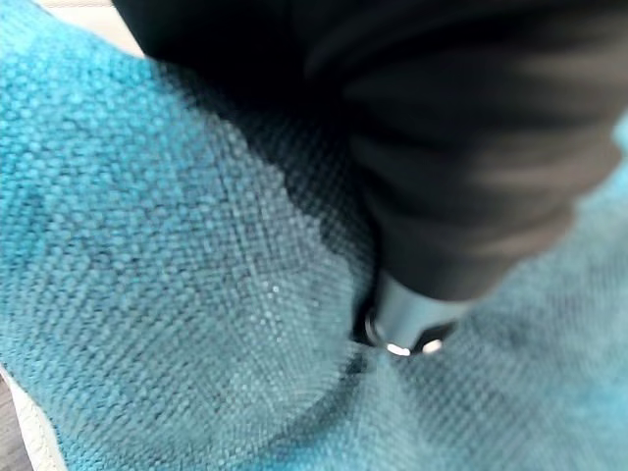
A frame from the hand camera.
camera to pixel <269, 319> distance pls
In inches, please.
Roughly 3 inches
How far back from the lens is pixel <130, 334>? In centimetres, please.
Roughly 7 centimetres
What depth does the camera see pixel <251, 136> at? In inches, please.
Roughly 3 inches
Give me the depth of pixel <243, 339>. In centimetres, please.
Roughly 8 centimetres
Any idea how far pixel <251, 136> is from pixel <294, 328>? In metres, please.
Roughly 0.05 metres
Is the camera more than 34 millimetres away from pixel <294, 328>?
Yes
